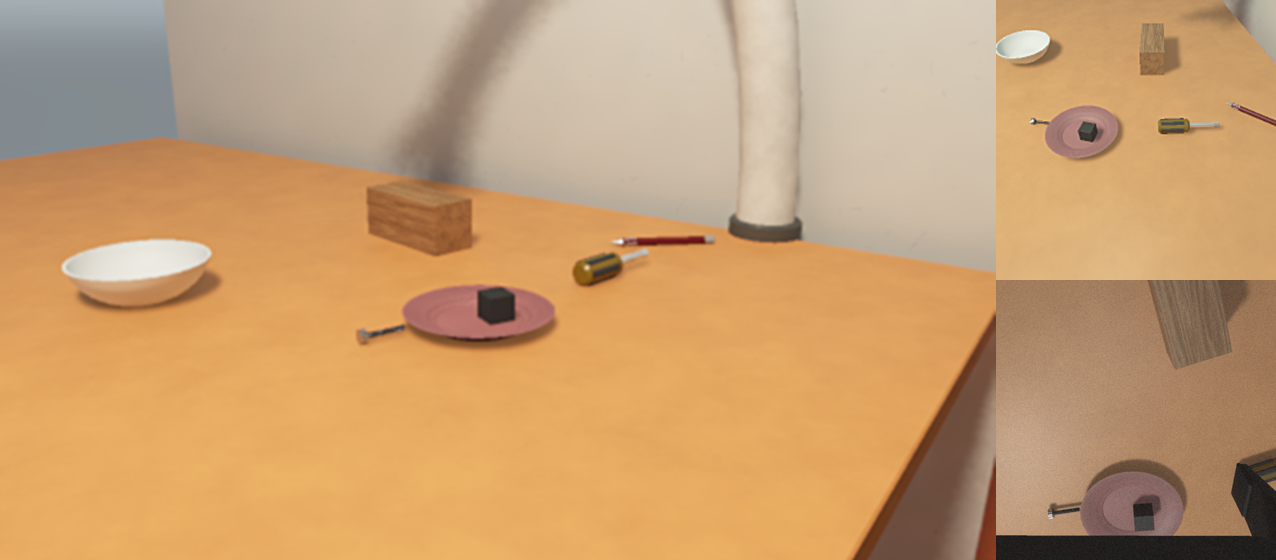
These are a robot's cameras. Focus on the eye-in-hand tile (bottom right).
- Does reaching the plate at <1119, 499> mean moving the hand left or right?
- right
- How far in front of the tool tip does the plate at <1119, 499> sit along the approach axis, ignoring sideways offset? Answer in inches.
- about 11.1 in
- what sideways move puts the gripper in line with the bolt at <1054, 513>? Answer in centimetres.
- left 7.9 cm
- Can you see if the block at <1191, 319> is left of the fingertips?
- no
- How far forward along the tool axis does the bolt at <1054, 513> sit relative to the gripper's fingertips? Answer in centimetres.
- about 27.9 cm
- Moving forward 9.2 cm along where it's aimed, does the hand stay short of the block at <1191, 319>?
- yes
